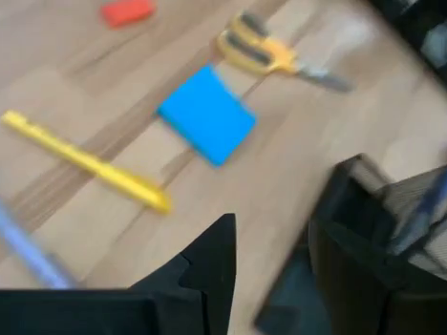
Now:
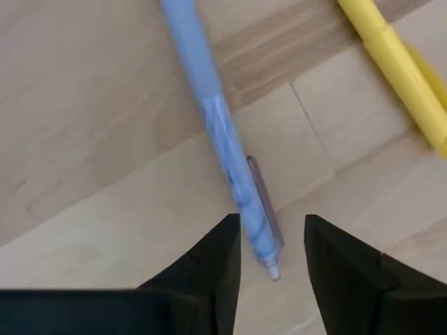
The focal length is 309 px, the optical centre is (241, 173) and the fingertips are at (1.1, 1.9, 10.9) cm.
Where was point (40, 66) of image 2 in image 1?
out of view
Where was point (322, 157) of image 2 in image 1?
[99, 239]
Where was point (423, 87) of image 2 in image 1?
[137, 186]
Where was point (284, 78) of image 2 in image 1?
[56, 207]
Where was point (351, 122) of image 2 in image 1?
[108, 215]
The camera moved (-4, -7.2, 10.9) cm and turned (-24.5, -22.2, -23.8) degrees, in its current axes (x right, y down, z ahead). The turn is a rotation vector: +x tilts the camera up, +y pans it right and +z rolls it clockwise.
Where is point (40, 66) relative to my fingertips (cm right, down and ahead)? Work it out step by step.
Same point in image 1: out of view, so can't triangulate
Estimated depth ~ 11.4 cm
Right of the camera = (x - centre x) * depth / focal length = (40 - 241) * 11.4 / 309 = -7.4 cm
Down from the camera = (y - centre y) * depth / focal length = (66 - 173) * 11.4 / 309 = -3.9 cm
Offset = (right, down, depth) - fingertips = (-7.4, -3.9, 11.4) - (1.1, 1.9, 10.9) = (-8.5, -5.8, 0.5) cm
If I closed now, would that point be between the fingertips? no
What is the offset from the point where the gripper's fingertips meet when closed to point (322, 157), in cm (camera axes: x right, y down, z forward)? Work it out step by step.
Same point in image 1: (99, 239)
Lens distortion: small
Without the rotation = (99, 239) rotated by (24.5, 22.2, 23.8) degrees = (237, 72)
Shift in x = 237 - 322 = -85 px
Pixels from centre = 237 - 241 = -4 px
Depth = (focal length * move right - pixels from centre * move ahead) / shift = (309 * (-4) - (-4) * 10.9) / (-85) = (-1236 - (-43.6)) / (-85) = -1192.4 / (-85) = 14.0 cm
Right of the camera = (x - centre x) * depth / focal length = (322 - 241) * 14.0 / 309 = 3.7 cm
Down from the camera = (y - centre y) * depth / focal length = (157 - 173) * 14.0 / 309 = -0.7 cm
Offset = (right, down, depth) - fingertips = (3.7, -0.7, 14.0) - (1.1, 1.9, 10.9) = (2.6, -2.6, 3.1) cm
If I closed now, would that point be between the fingertips? no
